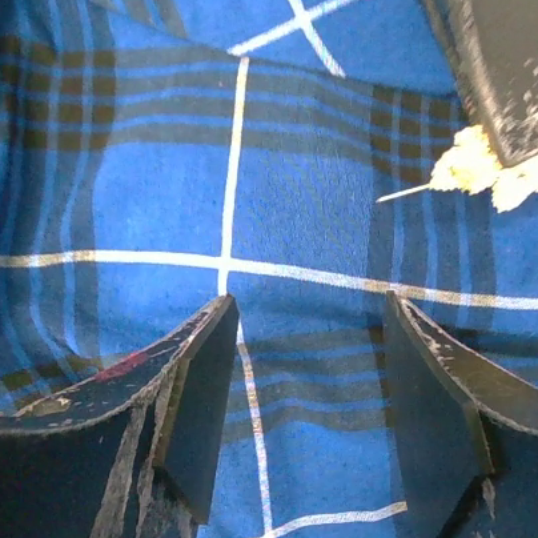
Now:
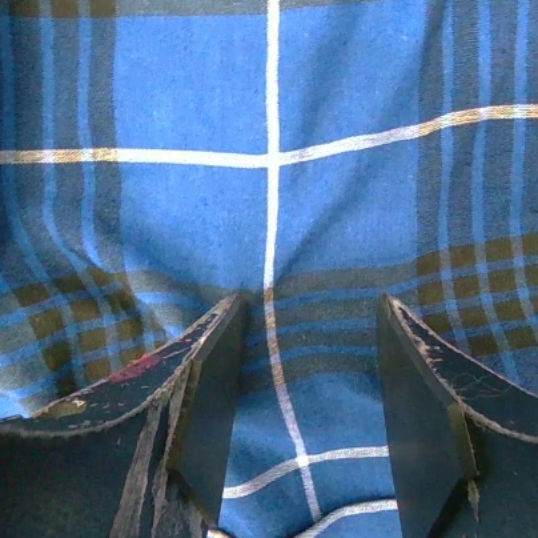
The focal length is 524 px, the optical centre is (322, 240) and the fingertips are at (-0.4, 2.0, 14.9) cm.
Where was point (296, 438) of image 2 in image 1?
[265, 509]
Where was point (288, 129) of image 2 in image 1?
[239, 240]
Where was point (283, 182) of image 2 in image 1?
[231, 284]
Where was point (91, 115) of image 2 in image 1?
[73, 224]
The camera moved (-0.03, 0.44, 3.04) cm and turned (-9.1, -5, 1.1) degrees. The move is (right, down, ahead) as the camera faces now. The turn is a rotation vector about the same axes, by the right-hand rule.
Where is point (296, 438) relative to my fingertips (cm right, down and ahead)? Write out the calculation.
Same point in image 1: (265, 509)
Lens distortion: too large to triangulate
Depth ≈ 14.8 cm
Right of the camera = (x − centre x) × depth ÷ focal length = (296 − 322) × 14.8 ÷ 524 = -0.7 cm
Down from the camera = (y − centre y) × depth ÷ focal length = (438 − 240) × 14.8 ÷ 524 = 5.6 cm
From the fingertips = (right, down, depth) − fingertips = (-0.7, 5.6, 14.8) − (-0.4, 2.0, 14.9) = (-0.3, 3.6, -0.1) cm
Between the fingers? no
